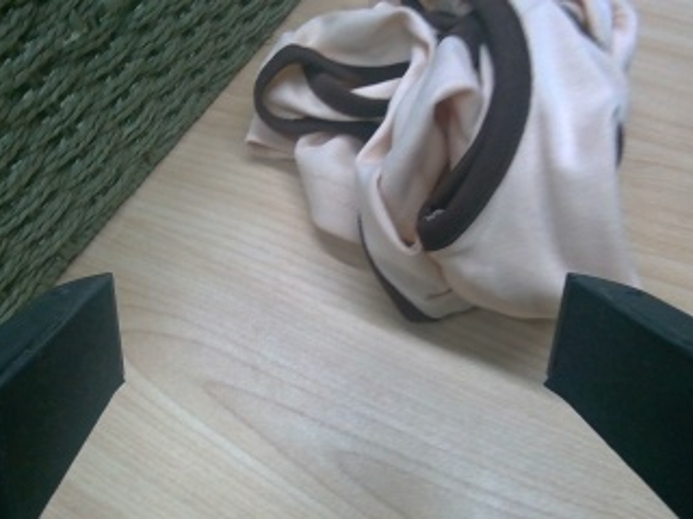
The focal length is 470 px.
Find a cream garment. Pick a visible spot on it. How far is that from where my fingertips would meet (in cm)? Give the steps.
Where the fingertips would meet: pixel (330, 286), depth ≈ 11.2 cm
Cream garment: pixel (442, 115), depth ≈ 14.2 cm
Ahead = object depth − fingertip depth = 14.2 − 11.2 = 3.0 cm
Right of the fingertips ≈ 3.6 cm
Down from the fingertips ≈ -5.0 cm
Total distance = √(ahead² + right² + down²) = √(3.0² + 3.6² + (-5.0)²) = 6.9 cm
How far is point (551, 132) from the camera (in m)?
0.13
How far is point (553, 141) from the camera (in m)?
0.13
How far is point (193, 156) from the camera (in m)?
0.22
